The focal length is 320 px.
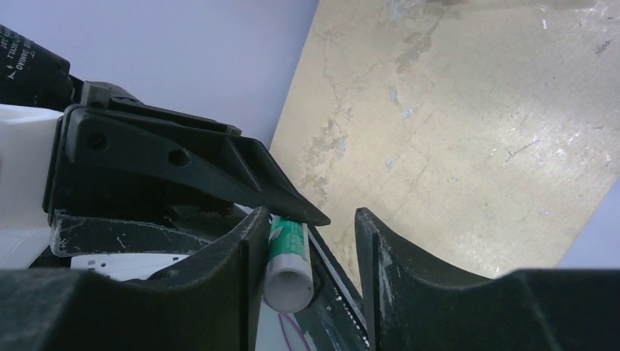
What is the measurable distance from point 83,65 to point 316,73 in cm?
40.1

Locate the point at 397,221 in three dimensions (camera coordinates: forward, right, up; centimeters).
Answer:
(40.7, 10.4, -5.4)

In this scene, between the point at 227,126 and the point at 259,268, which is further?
the point at 227,126

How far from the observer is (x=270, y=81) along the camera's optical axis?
2.265 feet

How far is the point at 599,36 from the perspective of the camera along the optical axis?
24.8 centimetres

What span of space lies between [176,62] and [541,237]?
62.2cm

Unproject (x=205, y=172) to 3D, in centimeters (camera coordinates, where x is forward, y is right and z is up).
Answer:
(15.5, -5.4, 0.3)

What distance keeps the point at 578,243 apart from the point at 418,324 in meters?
0.250

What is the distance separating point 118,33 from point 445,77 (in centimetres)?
52.9

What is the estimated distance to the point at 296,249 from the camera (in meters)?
0.135

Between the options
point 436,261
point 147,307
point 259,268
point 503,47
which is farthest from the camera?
point 503,47

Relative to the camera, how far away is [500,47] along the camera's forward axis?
311 millimetres

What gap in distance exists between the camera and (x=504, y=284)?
0.045 metres

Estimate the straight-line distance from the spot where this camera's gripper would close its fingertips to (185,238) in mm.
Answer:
67

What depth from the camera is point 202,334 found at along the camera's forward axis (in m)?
0.077

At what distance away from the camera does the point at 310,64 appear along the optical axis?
1.993 ft

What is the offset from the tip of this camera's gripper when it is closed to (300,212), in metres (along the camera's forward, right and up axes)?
(0.014, -0.006, 0.010)

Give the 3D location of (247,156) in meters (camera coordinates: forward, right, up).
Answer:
(0.196, -0.042, 0.015)

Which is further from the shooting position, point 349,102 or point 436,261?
point 349,102

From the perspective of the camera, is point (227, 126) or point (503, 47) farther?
point (503, 47)

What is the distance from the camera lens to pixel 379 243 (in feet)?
0.391

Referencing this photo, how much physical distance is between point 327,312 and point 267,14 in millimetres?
556

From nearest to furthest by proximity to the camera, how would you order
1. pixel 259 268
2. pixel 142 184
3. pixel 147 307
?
pixel 147 307
pixel 259 268
pixel 142 184

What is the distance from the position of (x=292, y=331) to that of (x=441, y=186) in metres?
0.406

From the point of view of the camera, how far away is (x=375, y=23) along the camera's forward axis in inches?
18.26

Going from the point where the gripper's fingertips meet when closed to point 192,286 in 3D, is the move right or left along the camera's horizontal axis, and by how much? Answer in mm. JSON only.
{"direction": "left", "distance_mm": 26}

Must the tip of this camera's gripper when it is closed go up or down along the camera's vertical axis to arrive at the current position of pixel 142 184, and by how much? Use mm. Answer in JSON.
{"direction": "up", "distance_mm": 24}
